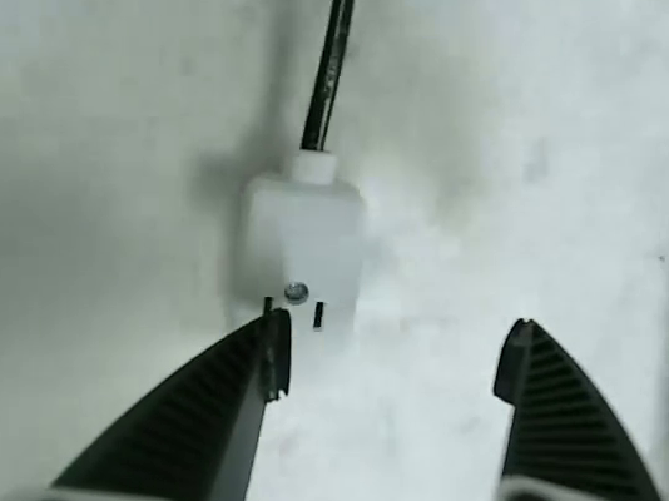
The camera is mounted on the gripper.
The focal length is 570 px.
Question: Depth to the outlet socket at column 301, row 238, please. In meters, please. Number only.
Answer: 0.148

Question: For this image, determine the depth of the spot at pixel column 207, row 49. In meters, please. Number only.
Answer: 0.138

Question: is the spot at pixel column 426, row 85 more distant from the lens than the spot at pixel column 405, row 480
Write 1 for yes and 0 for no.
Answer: 0

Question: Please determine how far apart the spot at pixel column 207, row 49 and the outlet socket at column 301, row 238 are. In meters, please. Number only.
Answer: 0.052

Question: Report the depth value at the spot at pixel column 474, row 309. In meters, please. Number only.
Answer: 0.162

